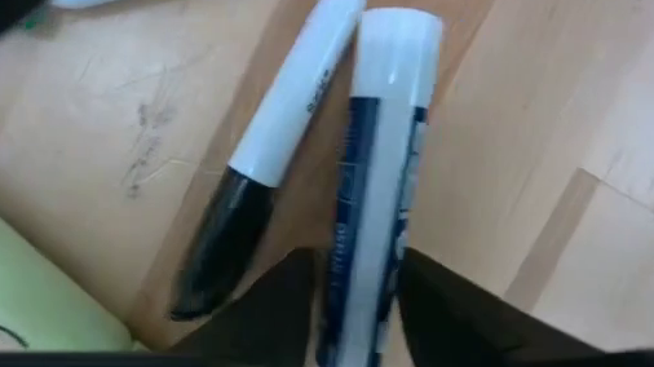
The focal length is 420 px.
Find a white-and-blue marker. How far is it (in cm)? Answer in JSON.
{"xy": [400, 31], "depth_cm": 7.2}
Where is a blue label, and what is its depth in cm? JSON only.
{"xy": [359, 133], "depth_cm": 7.6}
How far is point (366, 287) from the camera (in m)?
0.080
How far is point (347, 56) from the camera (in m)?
0.083
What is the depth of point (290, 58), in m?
0.080
